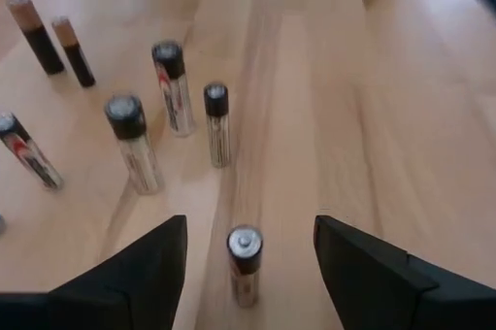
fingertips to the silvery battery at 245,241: 23 mm
